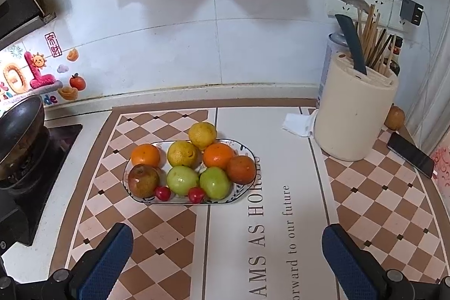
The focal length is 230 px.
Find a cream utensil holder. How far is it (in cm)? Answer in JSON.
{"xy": [355, 114], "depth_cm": 39.6}
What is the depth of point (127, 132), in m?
0.595
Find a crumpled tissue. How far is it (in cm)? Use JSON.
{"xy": [298, 125], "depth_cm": 55.6}
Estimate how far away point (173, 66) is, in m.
0.580
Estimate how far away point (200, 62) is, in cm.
57.3
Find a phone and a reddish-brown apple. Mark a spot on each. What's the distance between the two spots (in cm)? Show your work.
Phone: pixel (410, 155), depth ≈ 47.4 cm
Reddish-brown apple: pixel (144, 180), depth ≈ 41.4 cm
Difference across the image ≈ 63.8 cm
Depth difference = 47.4 − 41.4 = 6.0 cm
Total distance = √(difference across the image² + depth difference²) = √(63.8² + 6.0²) = 64.1 cm
